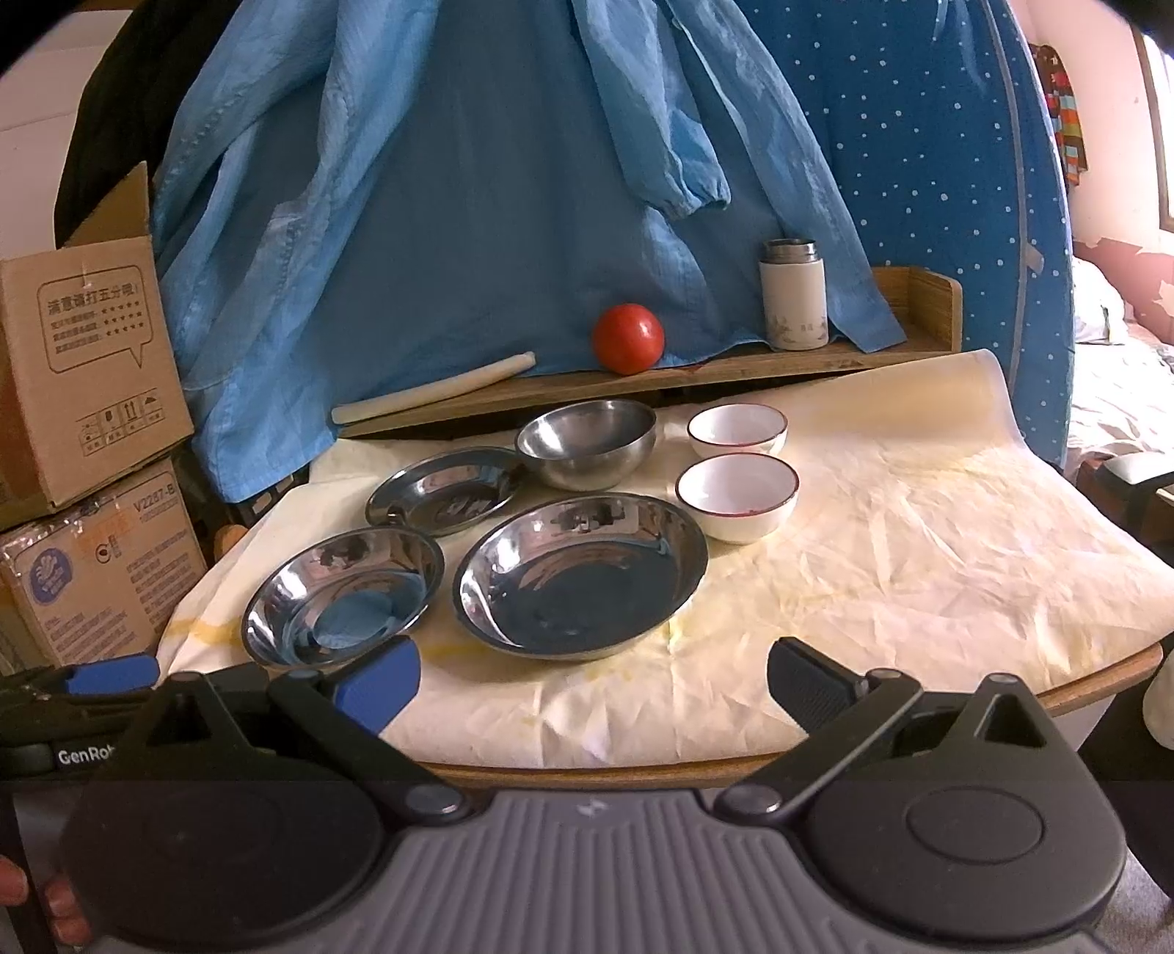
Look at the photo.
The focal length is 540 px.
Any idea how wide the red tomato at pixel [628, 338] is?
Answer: 2.8 in.
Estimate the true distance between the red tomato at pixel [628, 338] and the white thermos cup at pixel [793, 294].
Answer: 6.7 in.
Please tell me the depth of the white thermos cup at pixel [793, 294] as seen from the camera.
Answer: 18.6 in.
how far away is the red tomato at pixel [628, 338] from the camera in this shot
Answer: 19.5 in.
